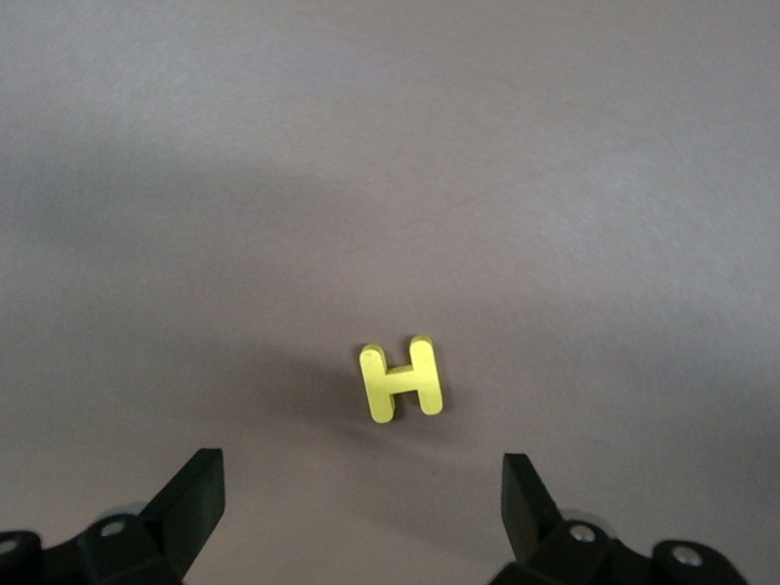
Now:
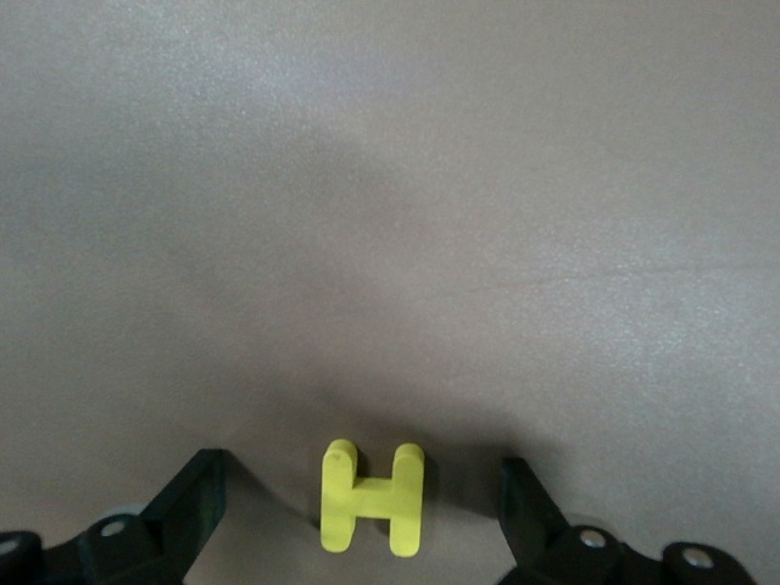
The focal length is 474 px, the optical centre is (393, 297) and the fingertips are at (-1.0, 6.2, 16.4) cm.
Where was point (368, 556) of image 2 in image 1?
[408, 422]
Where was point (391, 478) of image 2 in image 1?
[411, 361]
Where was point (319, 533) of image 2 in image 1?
[369, 409]
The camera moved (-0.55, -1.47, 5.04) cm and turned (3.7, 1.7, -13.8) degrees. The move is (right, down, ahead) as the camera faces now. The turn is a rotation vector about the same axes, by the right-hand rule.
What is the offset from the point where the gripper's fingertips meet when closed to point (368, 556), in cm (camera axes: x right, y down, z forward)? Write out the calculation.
Same point in image 1: (408, 422)
Lens distortion: small
With the camera's turn undone = (408, 422) rotated by (-3.7, -1.7, 13.8) degrees = (360, 453)
Disparity in y = 453 - 556 = -103 px
Pixels from centre = 453 - 297 = 156 px
Depth = (focal length * move down - pixels from centre * move ahead) / disparity = (474 * (-1.47) - 156 * 5.04) / (-103) = (-696.78 - 786.24) / (-103) = -1483.02 / (-103) = 14.4 cm
Right of the camera = (x - centre x) * depth / focal length = (368 - 393) * 14.4 / 474 = -0.8 cm
Down from the camera = (y - centre y) * depth / focal length = (556 - 297) * 14.4 / 474 = 7.9 cm
Offset = (right, down, depth) - fingertips = (-0.8, 7.9, 14.4) - (-1.0, 6.2, 16.4) = (0.2, 1.7, -2.0) cm
Between the fingers? maybe
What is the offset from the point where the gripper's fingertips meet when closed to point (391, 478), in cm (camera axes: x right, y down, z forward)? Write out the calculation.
Same point in image 1: (411, 361)
Lens distortion: small
With the camera's turn undone = (411, 361) rotated by (-3.7, -1.7, 13.8) degrees = (378, 393)
Disparity in y = 393 - 478 = -85 px
Pixels from centre = 393 - 297 = 96 px
Depth = (focal length * move down - pixels from centre * move ahead) / disparity = (474 * (-1.47) - 96 * 5.04) / (-85) = (-696.78 - 483.84) / (-85) = -1180.62 / (-85) = 13.9 cm
Right of the camera = (x - centre x) * depth / focal length = (391 - 393) * 13.9 / 474 = -0.1 cm
Down from the camera = (y - centre y) * depth / focal length = (478 - 297) * 13.9 / 474 = 5.3 cm
Offset = (right, down, depth) - fingertips = (-0.1, 5.3, 13.9) - (-1.0, 6.2, 16.4) = (0.9, -0.9, -2.5) cm
Between the fingers? maybe
